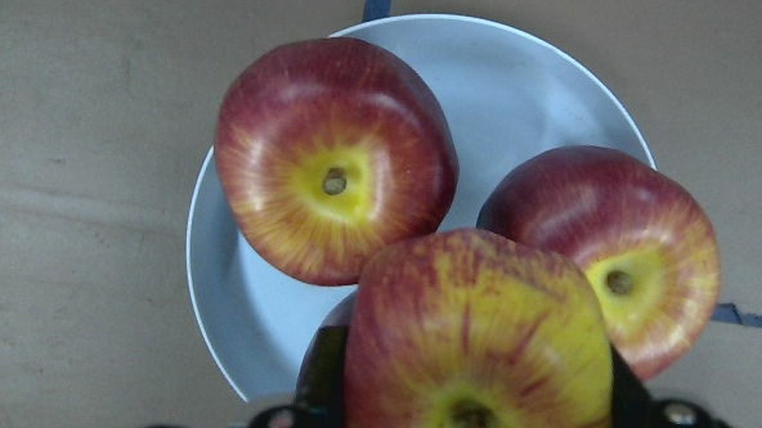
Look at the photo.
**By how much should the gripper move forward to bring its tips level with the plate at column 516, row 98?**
Around 8.0 centimeters forward.

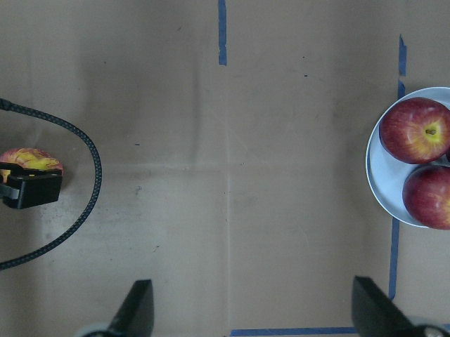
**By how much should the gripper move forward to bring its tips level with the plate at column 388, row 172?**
Around 27.8 centimeters forward.

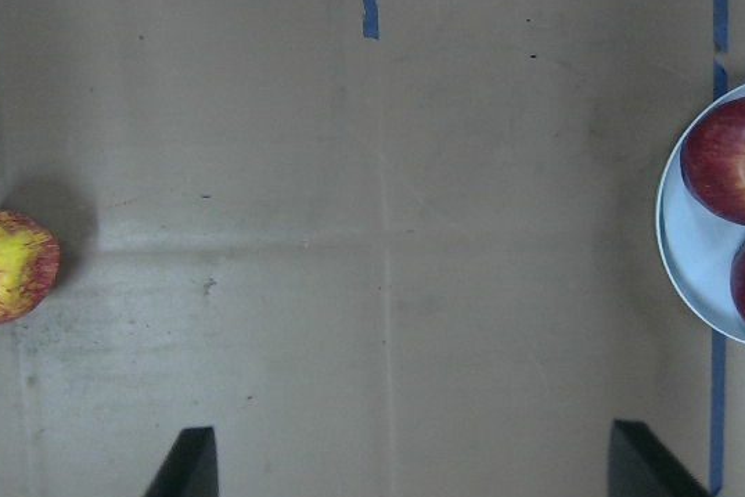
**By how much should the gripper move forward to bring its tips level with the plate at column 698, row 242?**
Around 27.8 centimeters forward.

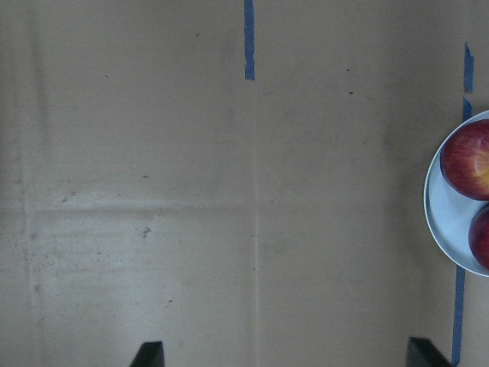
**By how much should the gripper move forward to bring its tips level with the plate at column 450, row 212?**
Around 27.7 centimeters forward.

